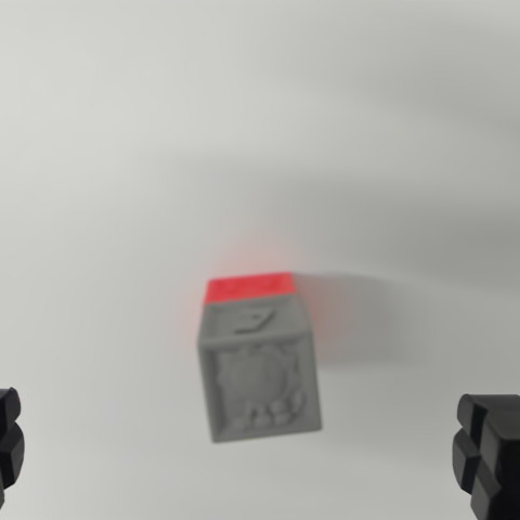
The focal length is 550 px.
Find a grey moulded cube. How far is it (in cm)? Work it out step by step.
Pixel: (257, 338)
Endpoints: (201, 363), (313, 350)
Size in the image = sqrt((313 - 201)**2 + (363 - 350)**2) = 113 px
Actual size ~ 5.2 cm
Distance = focal length * actual size / size in the image = 550 * 5.2 / 113 = 25.3 cm
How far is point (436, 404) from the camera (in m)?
0.379
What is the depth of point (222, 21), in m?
0.316
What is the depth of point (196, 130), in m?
0.331
